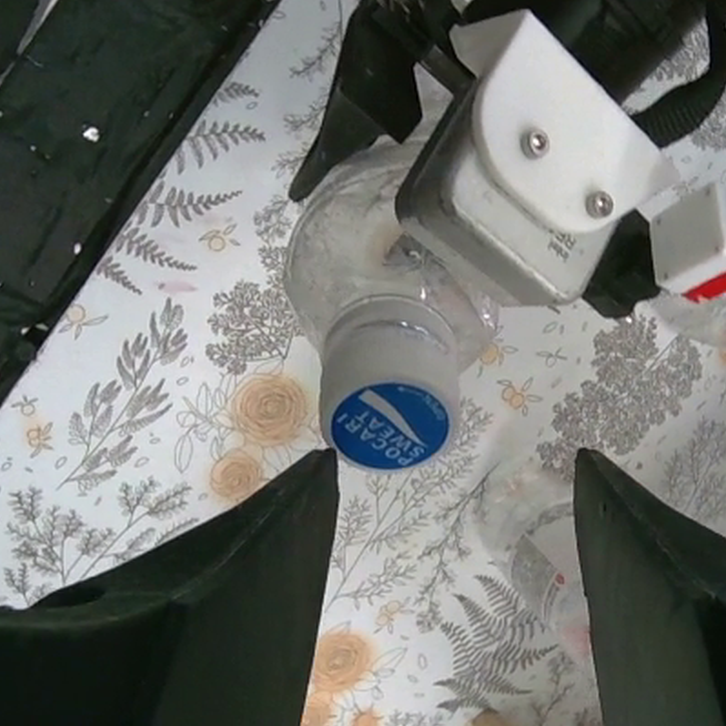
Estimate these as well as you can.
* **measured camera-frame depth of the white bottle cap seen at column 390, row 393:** 14.4 centimetres
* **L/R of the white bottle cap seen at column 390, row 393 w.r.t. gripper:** left
